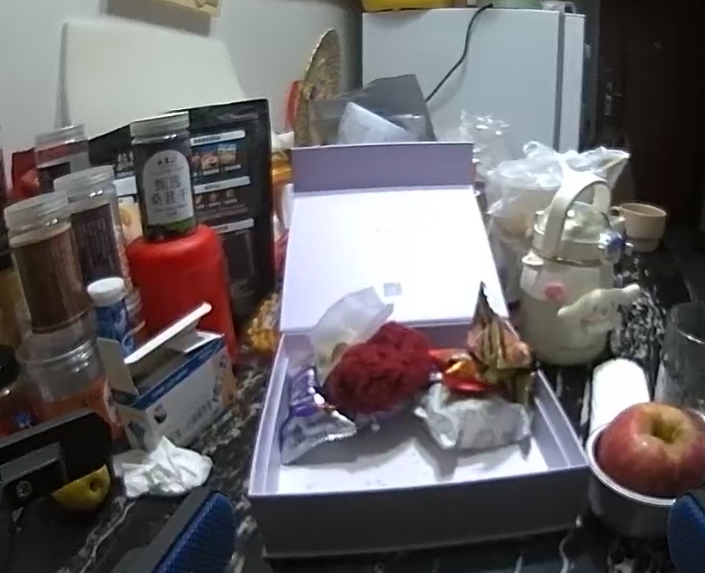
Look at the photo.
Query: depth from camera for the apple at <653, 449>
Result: 27.4 centimetres
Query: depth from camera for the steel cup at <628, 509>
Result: 28.1 centimetres
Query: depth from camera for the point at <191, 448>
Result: 44.2 centimetres
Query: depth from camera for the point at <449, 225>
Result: 59.9 centimetres
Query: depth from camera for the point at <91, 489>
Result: 36.0 centimetres
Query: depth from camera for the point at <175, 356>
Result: 44.8 centimetres
